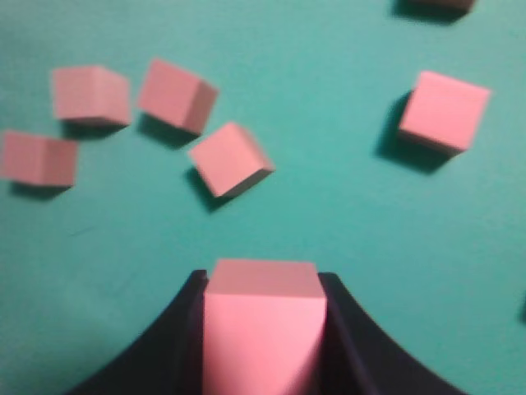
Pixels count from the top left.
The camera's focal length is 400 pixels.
In reality, the pink cube seen at [446, 106] is 3.1 centimetres wide.
From the viewpoint of this photo, the pink block seen at [34, 160] is 23.9 centimetres away.
